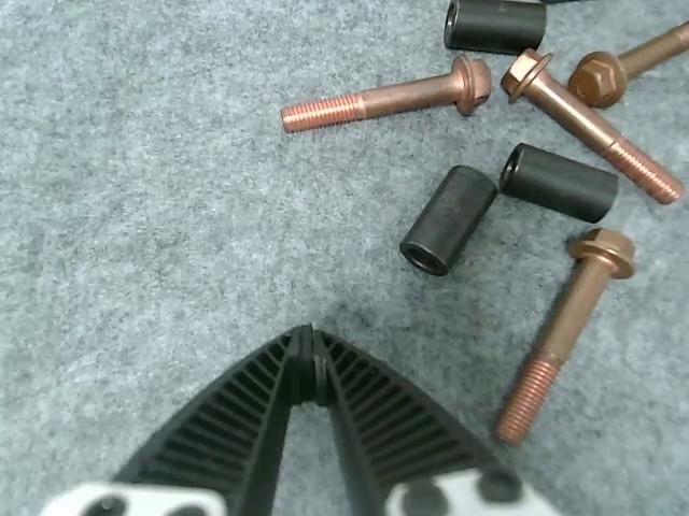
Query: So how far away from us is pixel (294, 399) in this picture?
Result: 12.0cm
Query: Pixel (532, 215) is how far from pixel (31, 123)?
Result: 18.2cm
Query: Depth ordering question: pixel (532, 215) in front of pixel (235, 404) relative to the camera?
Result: no
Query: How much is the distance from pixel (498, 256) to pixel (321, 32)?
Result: 11.1cm
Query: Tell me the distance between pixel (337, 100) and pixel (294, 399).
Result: 10.6cm
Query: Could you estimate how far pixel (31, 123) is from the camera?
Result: 17.5cm
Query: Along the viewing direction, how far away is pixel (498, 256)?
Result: 16.8cm
